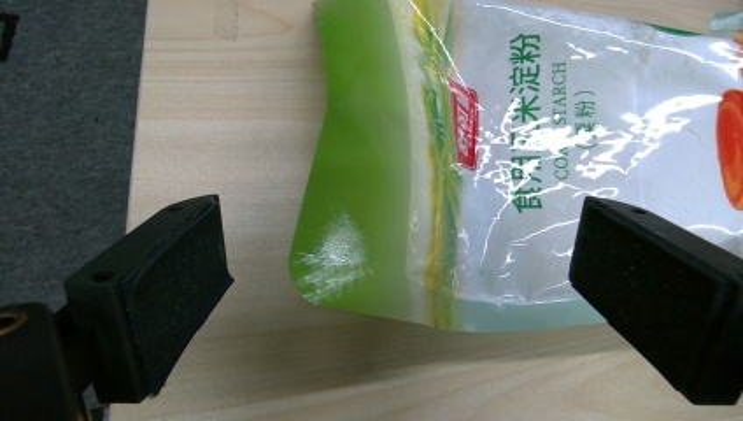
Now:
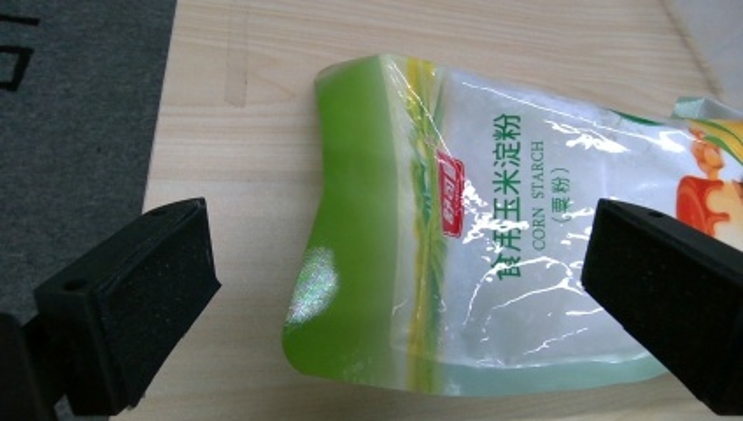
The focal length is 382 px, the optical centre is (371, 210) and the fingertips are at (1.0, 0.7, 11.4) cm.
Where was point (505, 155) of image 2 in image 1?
[523, 80]
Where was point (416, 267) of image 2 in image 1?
[431, 196]
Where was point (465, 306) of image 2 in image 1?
[482, 241]
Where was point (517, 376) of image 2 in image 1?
[540, 311]
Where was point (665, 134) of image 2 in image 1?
[705, 45]
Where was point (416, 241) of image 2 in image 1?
[430, 169]
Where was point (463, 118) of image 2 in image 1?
[476, 41]
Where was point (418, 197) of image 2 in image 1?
[431, 123]
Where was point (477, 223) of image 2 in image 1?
[493, 154]
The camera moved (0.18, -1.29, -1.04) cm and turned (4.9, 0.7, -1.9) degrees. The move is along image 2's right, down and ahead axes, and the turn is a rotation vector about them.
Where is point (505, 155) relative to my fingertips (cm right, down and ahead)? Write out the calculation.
Same point in image 1: (523, 80)
Lens distortion: small
With the camera's turn undone = (523, 80) rotated by (-4.9, -0.7, 1.9) degrees = (518, 121)
Parallax in y = 121 − 155 = -34 px
Pixels from centre = 121 − 210 = -89 px
Depth = (focal length × move down − pixels from centre × move ahead) ÷ parallax = (382 × (-1.29) − (-89) × (-1.04)) ÷ (-34) = (-492.78 − 92.56) ÷ (-34) = -585.34 ÷ (-34) = 17.2 cm
Right of the camera = (x − centre x) × depth ÷ focal length = (505 − 371) × 17.2 ÷ 382 = 6.0 cm
Down from the camera = (y − centre y) × depth ÷ focal length = (155 − 210) × 17.2 ÷ 382 = -2.5 cm
Offset = (right, down, depth) − fingertips = (6.0, -2.5, 17.2) − (1.0, 0.7, 11.4) = (5.0, -3.2, 5.8) cm
Is that point where the fingertips would close? no
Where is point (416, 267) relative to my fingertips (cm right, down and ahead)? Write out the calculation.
Same point in image 1: (431, 196)
Lens distortion: small
With the camera's turn undone = (431, 196) rotated by (-4.9, -0.7, 1.9) degrees = (426, 231)
Parallax in y = 231 − 267 = -36 px
Pixels from centre = 231 − 210 = 21 px
Depth = (focal length × move down − pixels from centre × move ahead) ÷ parallax = (382 × (-1.29) − 21 × (-1.04)) ÷ (-36) = (-492.78 − (-21.84)) ÷ (-36) = -470.94 ÷ (-36) = 13.1 cm
Right of the camera = (x − centre x) × depth ÷ focal length = (416 − 371) × 13.1 ÷ 382 = 1.5 cm
Down from the camera = (y − centre y) × depth ÷ focal length = (267 − 210) × 13.1 ÷ 382 = 2.0 cm
Offset = (right, down, depth) − fingertips = (1.5, 2.0, 13.1) − (1.0, 0.7, 11.4) = (0.5, 1.3, 1.7) cm
Is that point where the fingertips would close? maybe
